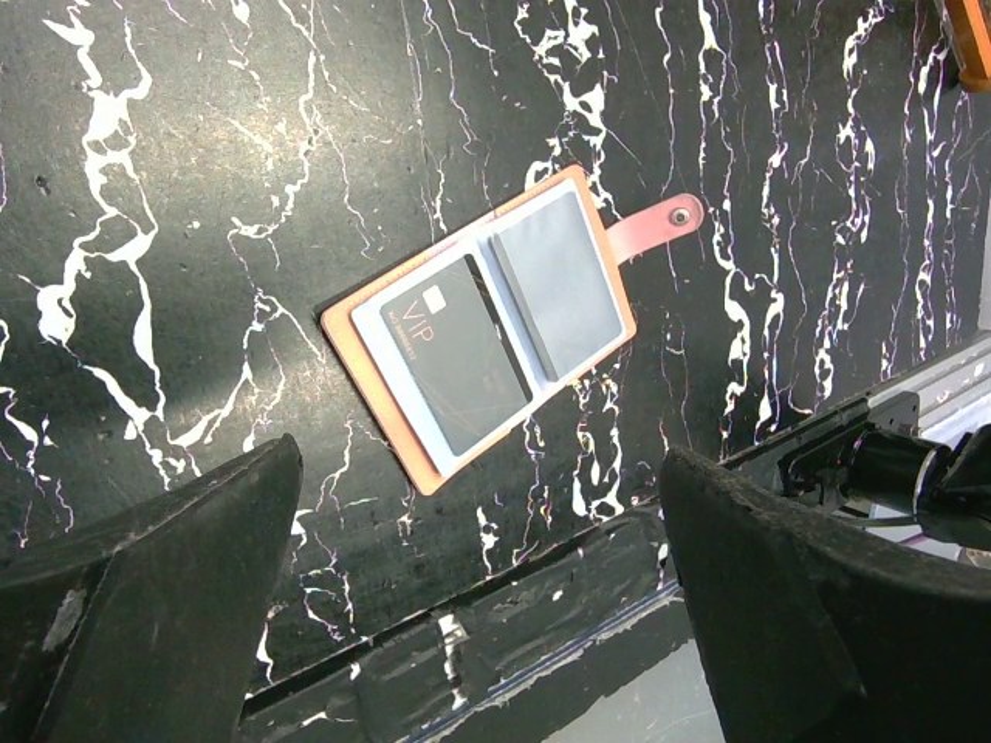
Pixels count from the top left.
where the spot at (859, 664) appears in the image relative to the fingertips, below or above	below
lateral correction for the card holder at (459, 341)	left
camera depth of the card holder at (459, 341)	29 centimetres
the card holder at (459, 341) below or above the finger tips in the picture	above
